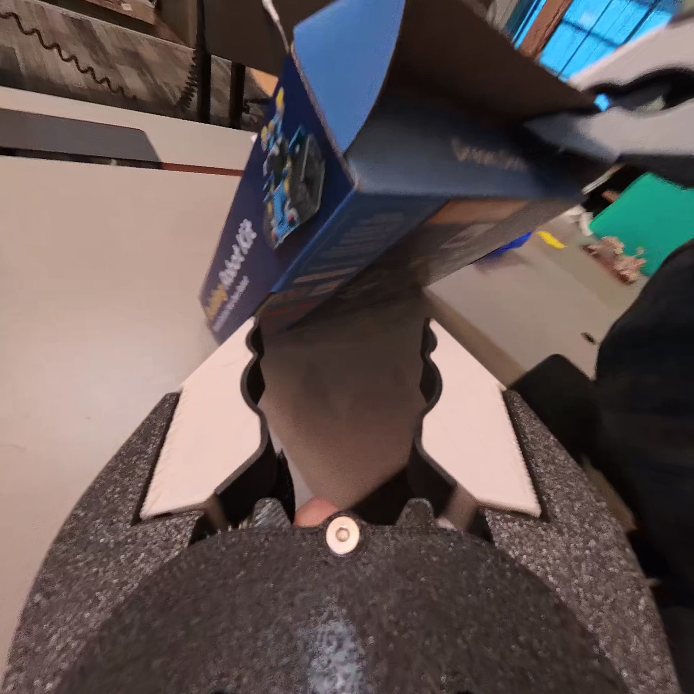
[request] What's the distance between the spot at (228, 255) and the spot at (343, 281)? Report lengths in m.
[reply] They're about 0.08 m apart.
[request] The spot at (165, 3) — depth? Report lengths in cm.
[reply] Approximately 276 cm.
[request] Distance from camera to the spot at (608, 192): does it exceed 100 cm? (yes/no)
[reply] Yes
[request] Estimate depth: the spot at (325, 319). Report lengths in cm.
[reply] Close to 35 cm.
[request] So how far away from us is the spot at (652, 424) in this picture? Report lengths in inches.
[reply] Around 11 in.
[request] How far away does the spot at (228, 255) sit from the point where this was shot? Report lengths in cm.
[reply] The spot at (228, 255) sits about 20 cm away.
